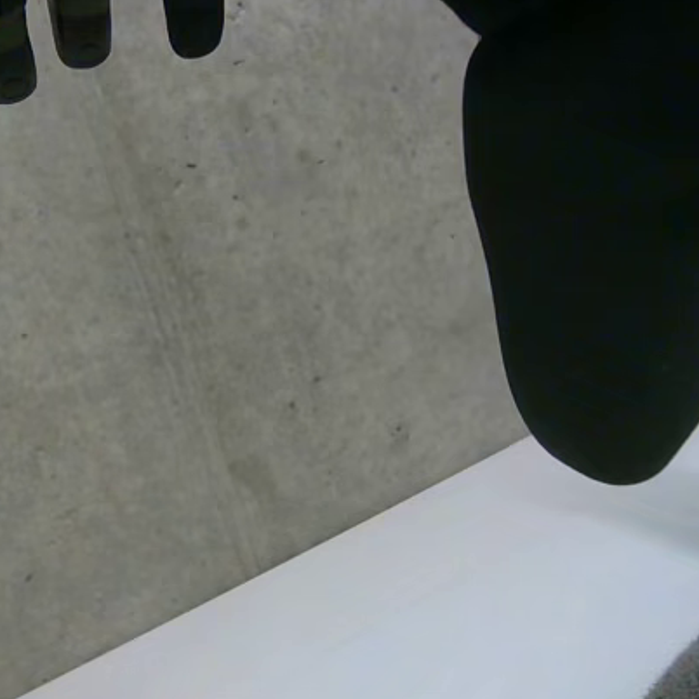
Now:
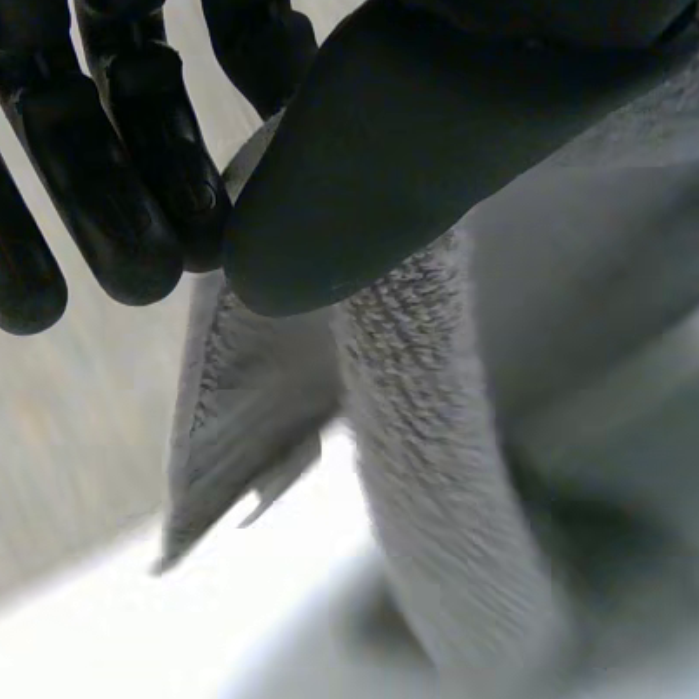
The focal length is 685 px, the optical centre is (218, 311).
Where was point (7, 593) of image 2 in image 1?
out of view
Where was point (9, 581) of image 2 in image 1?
out of view
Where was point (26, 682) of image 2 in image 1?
out of view
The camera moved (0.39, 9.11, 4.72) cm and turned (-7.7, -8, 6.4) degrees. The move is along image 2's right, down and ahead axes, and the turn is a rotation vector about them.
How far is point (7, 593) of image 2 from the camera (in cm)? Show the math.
Same point in image 1: out of view, so can't triangulate
Estimated depth ~ 62.7 cm
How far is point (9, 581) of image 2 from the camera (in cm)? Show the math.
Same point in image 1: out of view, so can't triangulate
Estimated depth ~ 62.9 cm
